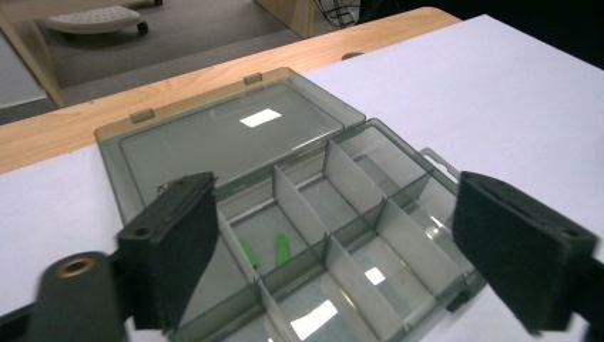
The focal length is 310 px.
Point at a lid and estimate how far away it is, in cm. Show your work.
Location: (222, 131)
Edge pixels: (110, 176), (326, 91)
Size in the image = sqrt((326 - 110)**2 + (176 - 91)**2) = 232 px
Physical size ~ 20.0 cm
Depth = focal length * physical size / size in the image = 310 * 20.0 / 232 = 26.7 cm
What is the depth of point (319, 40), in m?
0.452
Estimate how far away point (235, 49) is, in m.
1.559
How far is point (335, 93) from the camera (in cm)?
33.9
